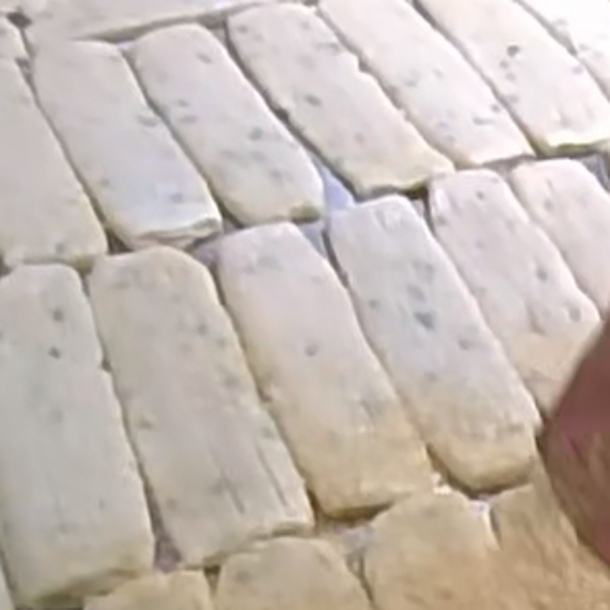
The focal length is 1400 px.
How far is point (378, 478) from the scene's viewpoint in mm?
561

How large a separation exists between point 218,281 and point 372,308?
2.90 inches

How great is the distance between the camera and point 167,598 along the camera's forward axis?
1.674 ft

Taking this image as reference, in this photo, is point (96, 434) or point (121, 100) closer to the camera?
point (96, 434)

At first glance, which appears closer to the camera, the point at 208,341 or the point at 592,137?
the point at 208,341

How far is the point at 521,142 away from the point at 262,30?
181mm

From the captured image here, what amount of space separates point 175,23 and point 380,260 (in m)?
0.251

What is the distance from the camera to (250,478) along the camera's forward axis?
1.822 feet

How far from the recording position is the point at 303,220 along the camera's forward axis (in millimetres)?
693

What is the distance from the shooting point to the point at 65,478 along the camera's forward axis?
55.6 cm

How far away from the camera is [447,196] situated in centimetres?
70.2

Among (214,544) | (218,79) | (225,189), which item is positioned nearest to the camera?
(214,544)

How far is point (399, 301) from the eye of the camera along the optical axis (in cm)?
63.6

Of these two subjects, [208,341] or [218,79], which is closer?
[208,341]

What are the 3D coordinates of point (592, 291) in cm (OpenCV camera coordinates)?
(13.4, -0.6, 64.9)

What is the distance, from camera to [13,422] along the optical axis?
0.581 m

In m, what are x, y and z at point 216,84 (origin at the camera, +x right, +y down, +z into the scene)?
(-0.049, -0.123, 0.776)

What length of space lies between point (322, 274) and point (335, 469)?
0.123 meters

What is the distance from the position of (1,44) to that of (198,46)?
0.369 ft

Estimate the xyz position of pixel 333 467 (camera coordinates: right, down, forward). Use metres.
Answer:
(0.011, 0.065, 0.561)

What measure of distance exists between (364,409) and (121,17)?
1.149 feet

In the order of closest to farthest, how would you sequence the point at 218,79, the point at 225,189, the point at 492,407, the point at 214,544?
the point at 214,544, the point at 492,407, the point at 225,189, the point at 218,79

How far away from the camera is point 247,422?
1.900ft
